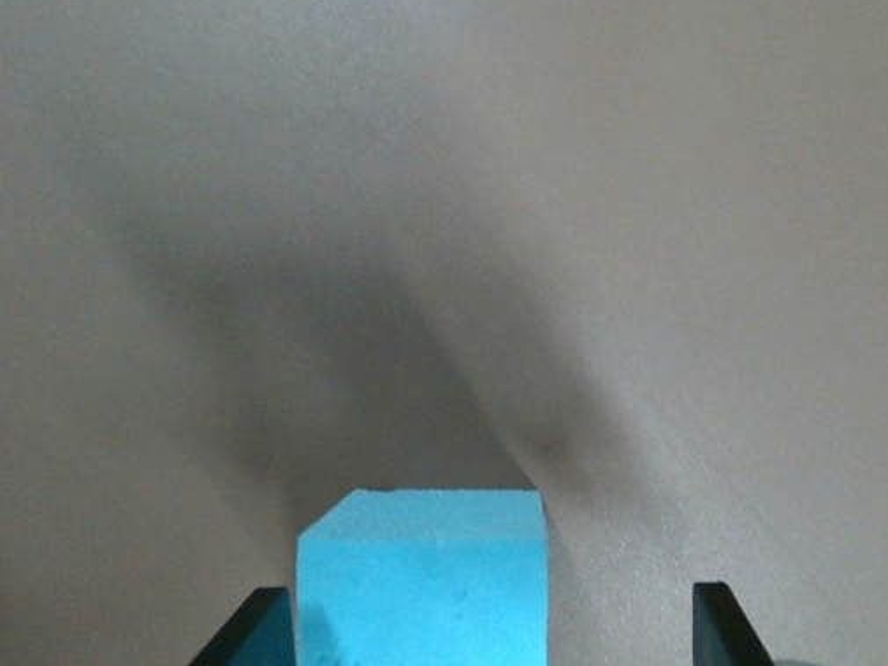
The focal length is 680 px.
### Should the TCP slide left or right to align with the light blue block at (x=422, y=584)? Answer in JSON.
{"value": "left"}

